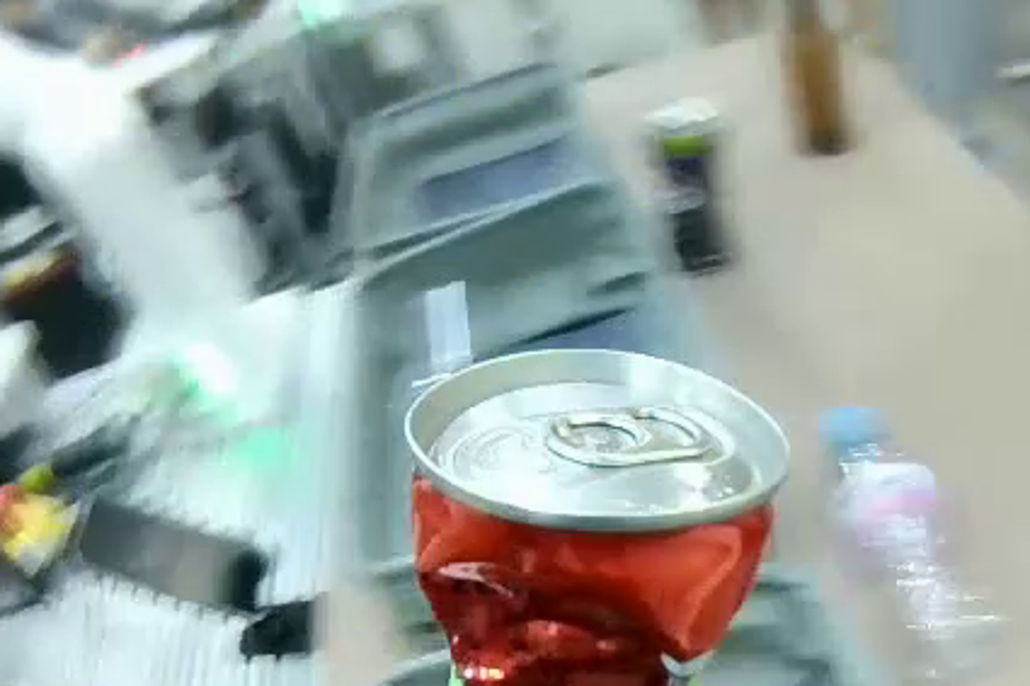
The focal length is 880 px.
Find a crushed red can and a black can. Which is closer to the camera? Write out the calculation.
Crushed red can: pixel (592, 486), depth ≈ 9.8 cm
Black can: pixel (684, 129), depth ≈ 60.3 cm
Depths: 9.8 < 60.3
Answer: crushed red can
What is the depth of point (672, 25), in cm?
223.2
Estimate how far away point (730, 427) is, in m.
0.108
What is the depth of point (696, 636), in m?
0.097
